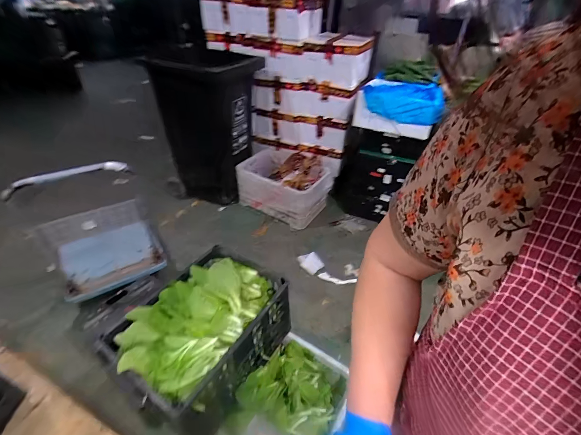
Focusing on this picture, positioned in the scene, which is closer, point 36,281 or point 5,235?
point 36,281

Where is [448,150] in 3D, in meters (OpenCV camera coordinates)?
(0.130, -0.055, 0.238)

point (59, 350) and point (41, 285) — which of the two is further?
point (41, 285)

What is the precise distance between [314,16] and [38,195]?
1.924 m

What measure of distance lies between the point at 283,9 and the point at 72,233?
133.0 centimetres

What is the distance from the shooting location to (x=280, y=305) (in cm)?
95.7

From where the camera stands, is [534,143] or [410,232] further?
[410,232]

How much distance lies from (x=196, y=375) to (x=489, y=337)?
0.707 metres

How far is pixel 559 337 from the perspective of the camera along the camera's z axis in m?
0.168

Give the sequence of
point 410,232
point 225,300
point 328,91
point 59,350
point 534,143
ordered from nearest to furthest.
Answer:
point 534,143
point 410,232
point 225,300
point 59,350
point 328,91

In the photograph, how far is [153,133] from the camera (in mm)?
2300

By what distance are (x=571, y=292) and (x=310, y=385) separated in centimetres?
96.4

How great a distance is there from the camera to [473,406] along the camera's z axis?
200mm

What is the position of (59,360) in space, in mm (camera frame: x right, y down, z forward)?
(-930, 576, 1169)

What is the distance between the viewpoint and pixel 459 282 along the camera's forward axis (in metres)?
0.211

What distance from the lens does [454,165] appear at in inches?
9.14

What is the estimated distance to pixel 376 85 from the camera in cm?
152.5

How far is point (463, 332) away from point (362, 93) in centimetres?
149.2

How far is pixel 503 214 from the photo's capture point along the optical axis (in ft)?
0.621

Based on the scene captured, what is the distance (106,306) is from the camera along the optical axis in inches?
49.82

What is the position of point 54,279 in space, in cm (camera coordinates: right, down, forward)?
(-110.7, 29.3, 135.9)

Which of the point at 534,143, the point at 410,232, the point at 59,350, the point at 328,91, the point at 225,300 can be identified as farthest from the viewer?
the point at 328,91

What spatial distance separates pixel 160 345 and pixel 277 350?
0.414 m
